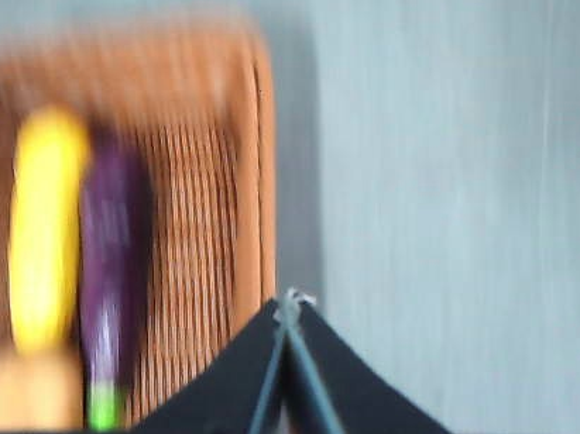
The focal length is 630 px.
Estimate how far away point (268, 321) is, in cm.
11.5
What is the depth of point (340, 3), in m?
0.425
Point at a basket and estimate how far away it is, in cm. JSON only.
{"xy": [179, 89], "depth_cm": 41.0}
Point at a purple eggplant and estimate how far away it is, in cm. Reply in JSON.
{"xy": [117, 185], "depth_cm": 36.4}
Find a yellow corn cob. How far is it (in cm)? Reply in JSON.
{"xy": [51, 145], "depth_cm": 37.8}
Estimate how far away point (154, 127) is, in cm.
42.0
